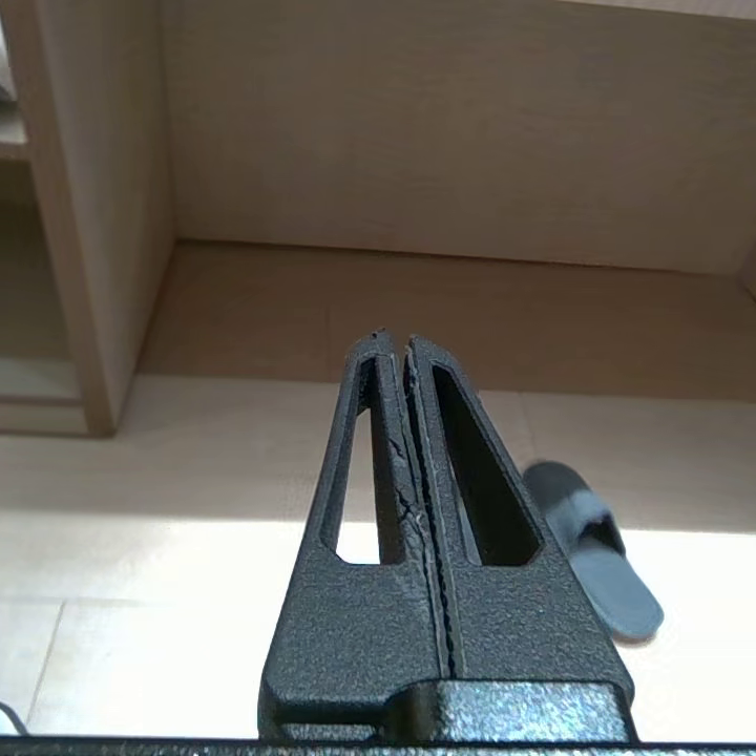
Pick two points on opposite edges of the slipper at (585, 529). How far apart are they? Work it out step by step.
True span ≈ 25.6 cm
Edges: (548, 462), (646, 638)
Span in the image = √((646 − 548)² + (638 − 462)²) = 201 px
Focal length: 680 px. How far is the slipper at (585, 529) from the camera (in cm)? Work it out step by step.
Depth = focal length × true span / span in the image = 680 × 25.6 / 201 = 86.6 cm
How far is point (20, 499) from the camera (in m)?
0.869
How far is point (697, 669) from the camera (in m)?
0.783
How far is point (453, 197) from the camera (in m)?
1.305
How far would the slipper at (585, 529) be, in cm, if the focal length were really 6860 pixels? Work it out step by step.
Depth = focal length × true span / span in the image = 6860 × 25.6 / 201 = 873.7 cm
